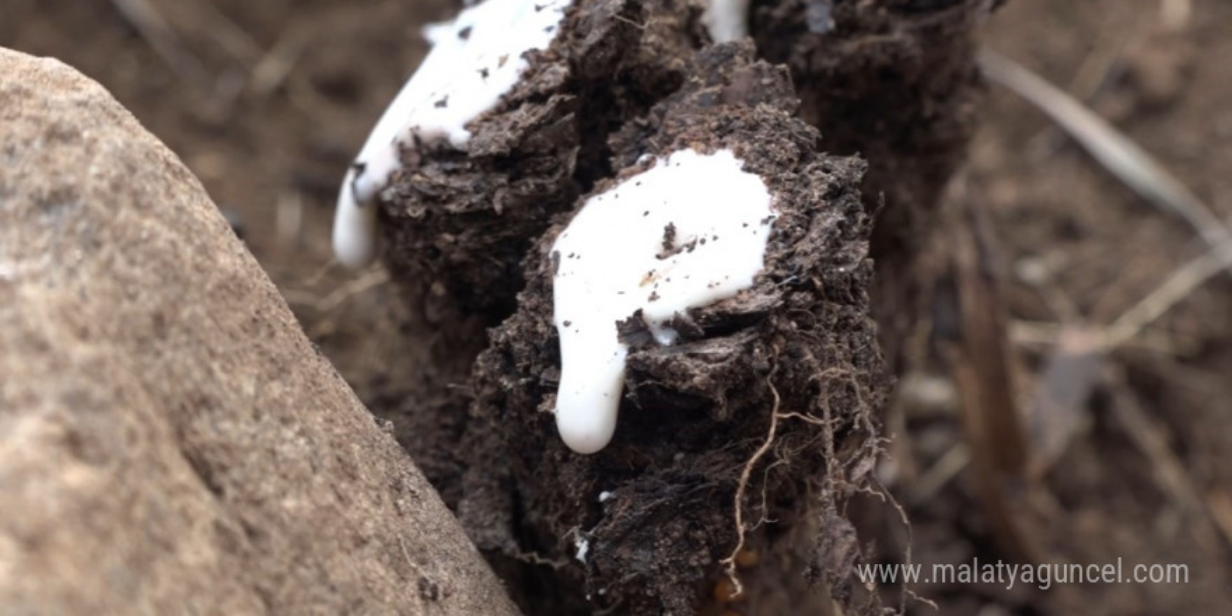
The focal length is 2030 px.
Operator: distance from the root @ (745, 487) to the sticky white resin @ (647, 273)?
Robot: 1.8 centimetres
Operator: Compare the dry plant stem @ (987, 377) with the point at (493, 94): which one is closer to the camera?
Robot: the point at (493, 94)
Operator: From the camera, how far is the root @ (745, 487)?
Robot: 15.4 centimetres
Operator: The point at (370, 91) or the sticky white resin @ (647, 273): which one is nearer the camera?
Robot: the sticky white resin @ (647, 273)
